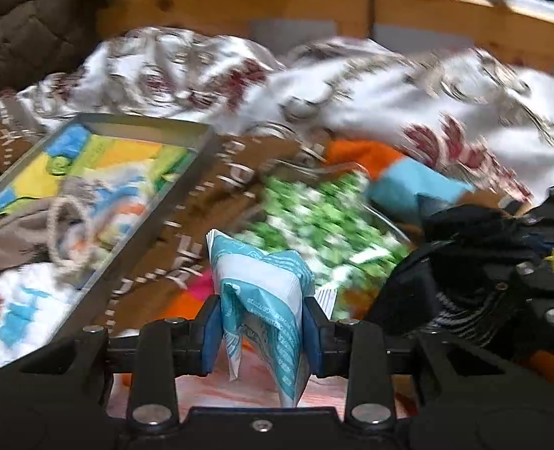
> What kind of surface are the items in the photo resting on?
Patterned fabric
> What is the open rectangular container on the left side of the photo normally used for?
It is used for holding or collecting items together.
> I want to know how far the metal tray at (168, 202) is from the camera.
approx. 0.328 m
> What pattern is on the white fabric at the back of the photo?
It has a floral pattern with dark red flowers.
